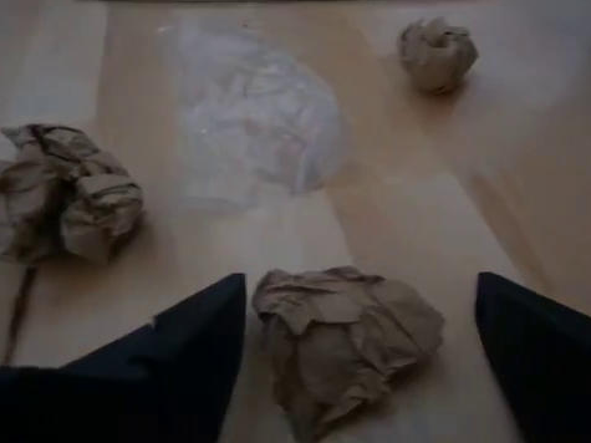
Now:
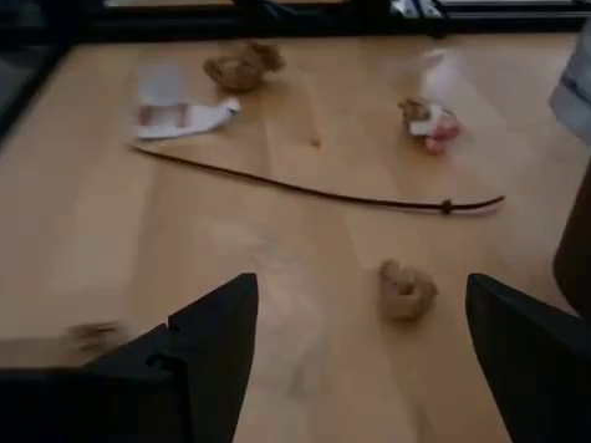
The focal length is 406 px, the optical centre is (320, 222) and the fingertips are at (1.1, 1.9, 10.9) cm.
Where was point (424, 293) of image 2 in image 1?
[462, 47]
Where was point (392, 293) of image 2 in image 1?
[420, 47]
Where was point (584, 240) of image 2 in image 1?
out of view
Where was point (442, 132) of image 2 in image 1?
out of view
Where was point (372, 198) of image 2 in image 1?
out of view
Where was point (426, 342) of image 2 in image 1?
[470, 110]
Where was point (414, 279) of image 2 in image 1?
[446, 30]
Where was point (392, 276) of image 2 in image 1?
[416, 34]
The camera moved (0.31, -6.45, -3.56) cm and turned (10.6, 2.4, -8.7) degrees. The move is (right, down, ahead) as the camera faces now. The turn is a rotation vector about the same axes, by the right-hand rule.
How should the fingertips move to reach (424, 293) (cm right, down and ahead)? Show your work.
In image 1: (462, 47)
Lens distortion: small
With the camera's turn undone = (462, 47) rotated by (-10.6, -2.4, 8.7) degrees = (454, 152)
Disparity in y = 152 − 293 = -141 px
Pixels from centre = 152 − 222 = -70 px
Depth = (focal length × move down − pixels from centre × move ahead) ÷ disparity = (406 × (-6.45) − (-70) × (-3.56)) ÷ (-141) = (-2618.7 − 249.2) ÷ (-141) = -2867.9 ÷ (-141) = 20.3 cm
Right of the camera = (x − centre x) × depth ÷ focal length = (424 − 320) × 20.3 ÷ 406 = 5.2 cm
Down from the camera = (y − centre y) × depth ÷ focal length = (293 − 222) × 20.3 ÷ 406 = 3.5 cm
Offset = (right, down, depth) − fingertips = (5.2, 3.5, 20.3) − (1.1, 1.9, 10.9) = (4.1, 1.6, 9.4) cm
Between the fingers? no
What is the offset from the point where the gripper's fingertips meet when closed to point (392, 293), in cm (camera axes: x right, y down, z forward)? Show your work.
In image 1: (420, 47)
Lens distortion: small
With the camera's turn undone = (420, 47) rotated by (-10.6, -2.4, 8.7) degrees = (415, 146)
Disparity in y = 146 − 293 = -147 px
Pixels from centre = 146 − 222 = -76 px
Depth = (focal length × move down − pixels from centre × move ahead) ÷ disparity = (406 × (-6.45) − (-76) × (-3.56)) ÷ (-147) = (-2618.7 − 270.56) ÷ (-147) = -2889.26 ÷ (-147) = 19.7 cm
Right of the camera = (x − centre x) × depth ÷ focal length = (392 − 320) × 19.7 ÷ 406 = 3.5 cm
Down from the camera = (y − centre y) × depth ÷ focal length = (293 − 222) × 19.7 ÷ 406 = 3.4 cm
Offset = (right, down, depth) − fingertips = (3.5, 3.4, 19.7) − (1.1, 1.9, 10.9) = (2.4, 1.5, 8.8) cm
Between the fingers? no
